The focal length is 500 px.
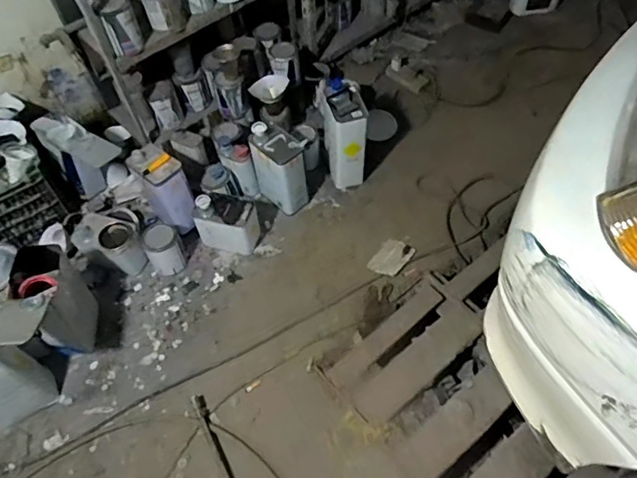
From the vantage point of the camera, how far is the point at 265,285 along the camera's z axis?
157.9cm

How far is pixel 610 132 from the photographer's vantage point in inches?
29.89

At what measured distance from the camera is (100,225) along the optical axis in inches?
60.58

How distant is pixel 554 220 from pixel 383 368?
30.91 inches

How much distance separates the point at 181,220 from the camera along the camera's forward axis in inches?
64.25

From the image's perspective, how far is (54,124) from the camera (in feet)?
5.422

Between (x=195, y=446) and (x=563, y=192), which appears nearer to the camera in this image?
(x=563, y=192)

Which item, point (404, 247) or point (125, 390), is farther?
point (404, 247)

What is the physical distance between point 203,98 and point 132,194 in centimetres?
44.4

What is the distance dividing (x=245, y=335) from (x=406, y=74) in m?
1.326

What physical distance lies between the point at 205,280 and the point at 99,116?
3.113ft

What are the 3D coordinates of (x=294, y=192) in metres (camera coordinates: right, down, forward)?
(-0.081, -0.152, 1.643)

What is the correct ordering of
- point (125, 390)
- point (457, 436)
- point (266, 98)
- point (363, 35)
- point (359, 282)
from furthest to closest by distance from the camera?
point (363, 35) → point (266, 98) → point (359, 282) → point (125, 390) → point (457, 436)

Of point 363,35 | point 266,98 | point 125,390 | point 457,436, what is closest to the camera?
point 457,436

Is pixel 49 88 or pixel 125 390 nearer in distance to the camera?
pixel 125 390

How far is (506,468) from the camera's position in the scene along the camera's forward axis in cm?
125.3

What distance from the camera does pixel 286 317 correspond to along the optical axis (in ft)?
4.923

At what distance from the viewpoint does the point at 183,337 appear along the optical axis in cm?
147.7

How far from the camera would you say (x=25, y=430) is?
4.418 feet

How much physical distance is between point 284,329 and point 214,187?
0.538 m

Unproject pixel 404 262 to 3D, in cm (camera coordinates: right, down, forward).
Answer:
(27.6, 7.4, 158.7)

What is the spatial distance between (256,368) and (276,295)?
24.3 cm

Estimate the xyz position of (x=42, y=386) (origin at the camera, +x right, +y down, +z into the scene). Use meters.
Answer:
(-0.741, 0.397, 1.336)
